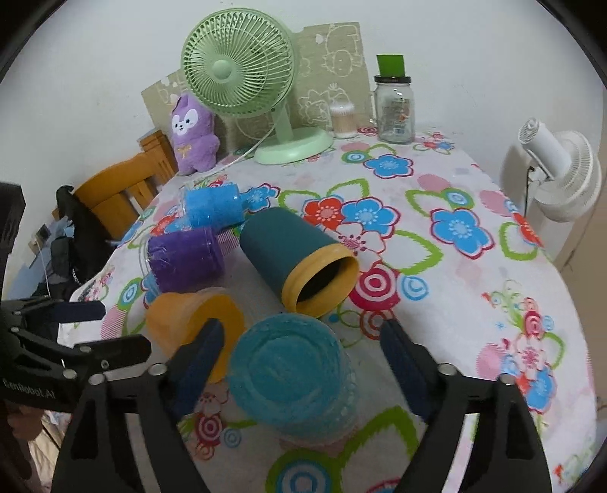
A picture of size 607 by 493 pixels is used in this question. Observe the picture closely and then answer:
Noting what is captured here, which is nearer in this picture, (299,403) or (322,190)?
(299,403)

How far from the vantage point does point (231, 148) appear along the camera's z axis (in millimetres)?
569

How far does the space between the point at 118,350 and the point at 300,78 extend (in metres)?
0.58

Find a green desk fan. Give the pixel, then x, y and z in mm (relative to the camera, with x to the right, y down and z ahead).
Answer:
(247,87), at (-84, -266, 283)

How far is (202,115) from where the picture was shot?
434 mm

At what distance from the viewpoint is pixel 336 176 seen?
34.1 centimetres

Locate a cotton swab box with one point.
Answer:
[343, 121]

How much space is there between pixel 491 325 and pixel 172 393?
0.22 meters

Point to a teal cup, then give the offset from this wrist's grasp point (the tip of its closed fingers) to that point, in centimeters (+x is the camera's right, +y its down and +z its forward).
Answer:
(292, 375), offset (-0.5, 1.2, -4.0)

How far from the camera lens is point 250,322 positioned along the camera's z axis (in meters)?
0.20

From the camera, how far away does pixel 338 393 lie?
0.279 feet

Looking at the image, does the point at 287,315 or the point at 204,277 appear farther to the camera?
the point at 204,277

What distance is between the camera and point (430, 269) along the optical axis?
19.3 centimetres

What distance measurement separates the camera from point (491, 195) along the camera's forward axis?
0.800ft

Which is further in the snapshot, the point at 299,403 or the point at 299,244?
the point at 299,244

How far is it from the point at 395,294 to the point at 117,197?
0.93 m

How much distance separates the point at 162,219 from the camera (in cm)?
39.3

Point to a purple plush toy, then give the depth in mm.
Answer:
(191, 132), 445 mm

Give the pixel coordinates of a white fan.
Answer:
[561, 170]

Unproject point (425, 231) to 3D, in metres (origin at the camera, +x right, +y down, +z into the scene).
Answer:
(0.134, -0.030, 0.226)

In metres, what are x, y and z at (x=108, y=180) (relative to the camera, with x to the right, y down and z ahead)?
(-0.689, -0.281, 0.584)

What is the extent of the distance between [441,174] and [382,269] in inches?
8.57
